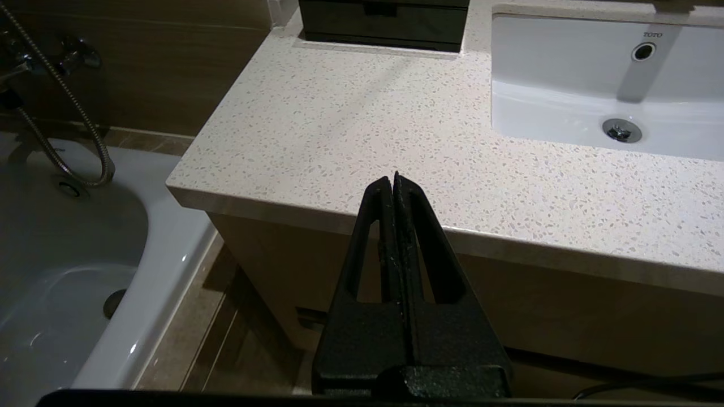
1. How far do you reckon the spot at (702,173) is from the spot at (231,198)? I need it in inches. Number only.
17.8
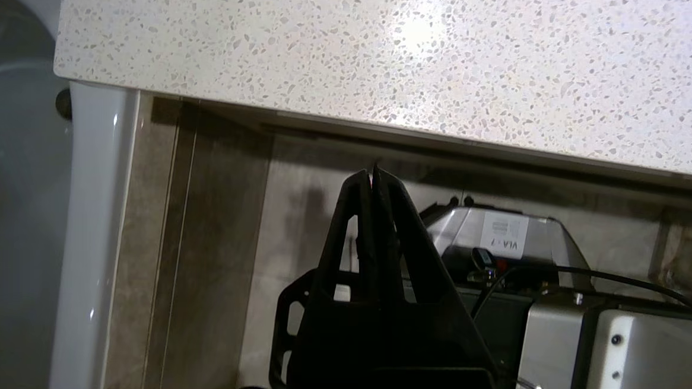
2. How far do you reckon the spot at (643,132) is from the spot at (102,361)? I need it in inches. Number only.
28.2
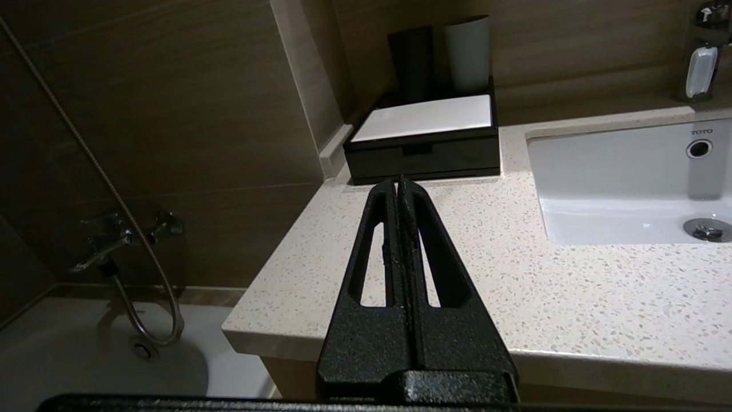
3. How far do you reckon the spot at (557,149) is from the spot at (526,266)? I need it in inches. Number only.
12.8
